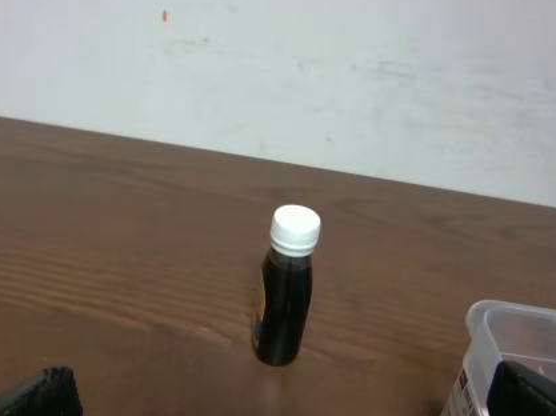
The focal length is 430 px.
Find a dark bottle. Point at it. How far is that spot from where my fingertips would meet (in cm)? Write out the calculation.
Where the fingertips would meet: pixel (270, 386), depth ≈ 9.5 cm
Dark bottle: pixel (295, 226), depth ≈ 26.0 cm
Ahead = object depth - fingertip depth = 26.0 - 9.5 = 16.5 cm
Right of the fingertips ≈ 1.3 cm
Down from the fingertips ≈ -3.8 cm
Straight-line distance = √(ahead² + right² + down²) = √(16.5² + 1.3² + (-3.8)²) = 17.0 cm
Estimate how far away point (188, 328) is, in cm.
33.0
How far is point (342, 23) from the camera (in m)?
0.52
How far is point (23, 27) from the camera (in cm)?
56.3
